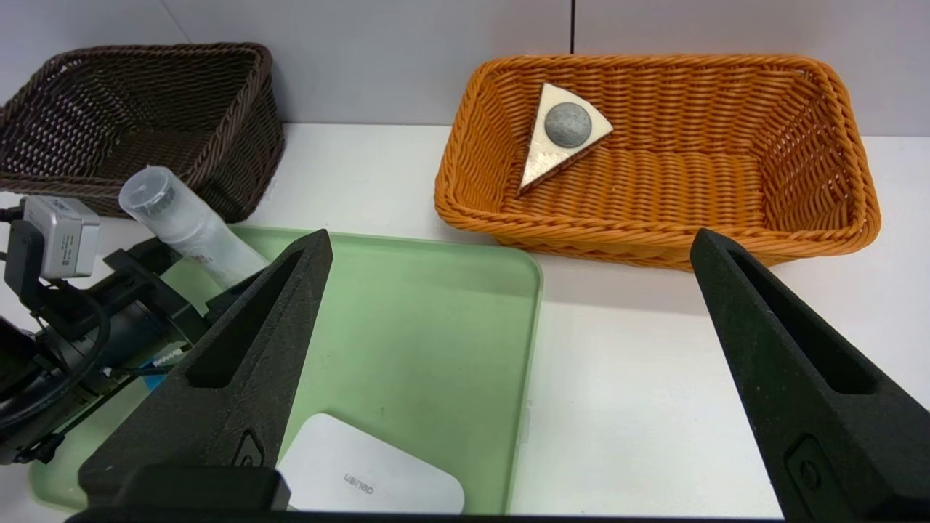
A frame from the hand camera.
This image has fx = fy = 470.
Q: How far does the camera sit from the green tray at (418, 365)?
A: Around 0.380 m
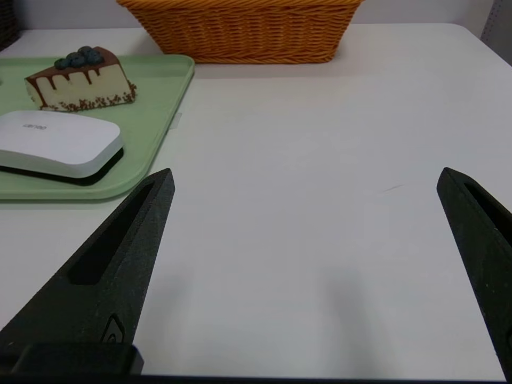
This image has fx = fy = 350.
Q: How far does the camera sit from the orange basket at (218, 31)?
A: Around 0.413 m
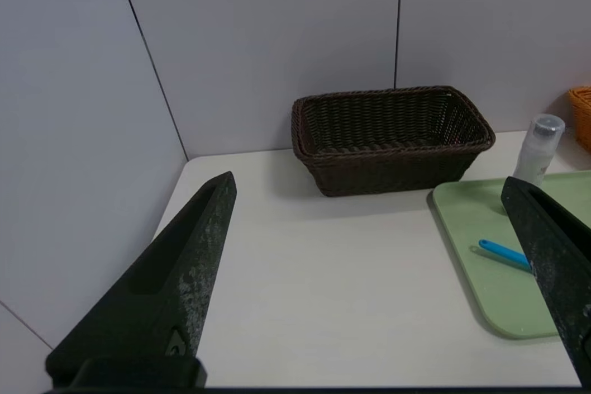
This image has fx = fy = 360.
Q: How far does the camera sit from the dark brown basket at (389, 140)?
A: Around 0.682 m
